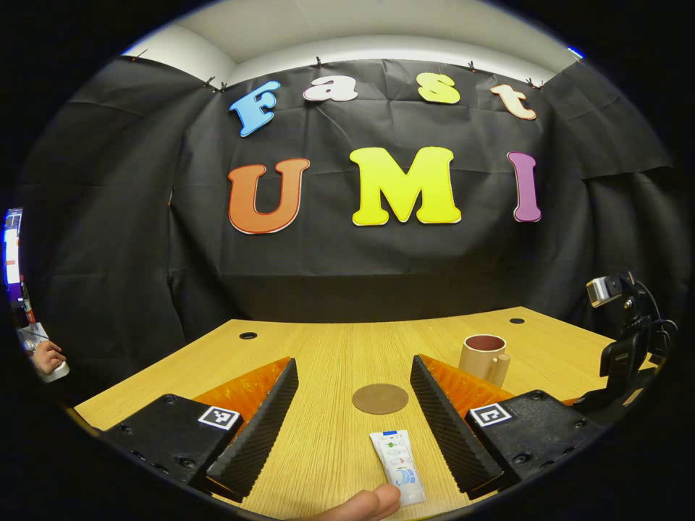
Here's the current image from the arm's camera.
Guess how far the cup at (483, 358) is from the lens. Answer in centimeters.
27.6 centimeters.
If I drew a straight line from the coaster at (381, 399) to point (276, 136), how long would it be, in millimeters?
920 millimeters.
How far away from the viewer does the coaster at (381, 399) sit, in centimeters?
31.0 centimeters.
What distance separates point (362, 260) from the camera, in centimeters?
69.0 centimeters.
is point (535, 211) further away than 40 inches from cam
No.
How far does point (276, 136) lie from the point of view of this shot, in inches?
27.8 inches.
